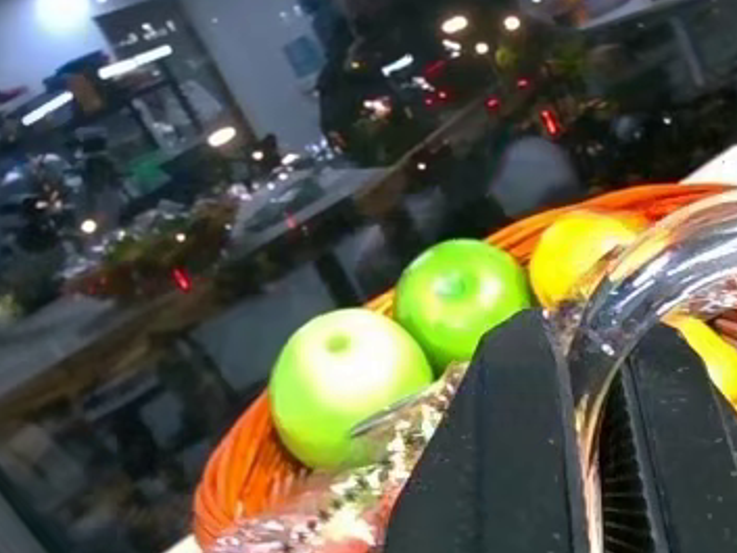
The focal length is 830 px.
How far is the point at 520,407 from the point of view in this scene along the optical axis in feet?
0.238

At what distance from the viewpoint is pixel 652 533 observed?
6.1cm

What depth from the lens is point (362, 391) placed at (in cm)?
33.4

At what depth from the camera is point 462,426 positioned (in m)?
0.074

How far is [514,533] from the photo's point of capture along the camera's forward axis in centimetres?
6.1

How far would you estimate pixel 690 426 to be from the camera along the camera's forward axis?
0.069 m

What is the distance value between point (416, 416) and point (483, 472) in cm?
22.7

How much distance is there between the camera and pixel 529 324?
0.084m

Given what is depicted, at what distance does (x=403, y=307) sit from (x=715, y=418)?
1.012 ft

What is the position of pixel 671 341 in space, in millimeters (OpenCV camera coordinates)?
(30, 7, 79)

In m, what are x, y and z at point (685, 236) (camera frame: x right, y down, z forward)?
(0.031, -0.004, 0.077)

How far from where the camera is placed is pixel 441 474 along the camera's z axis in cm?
6.9

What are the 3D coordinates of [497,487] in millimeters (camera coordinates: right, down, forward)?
(10, 17, 65)

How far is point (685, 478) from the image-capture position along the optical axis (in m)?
0.064
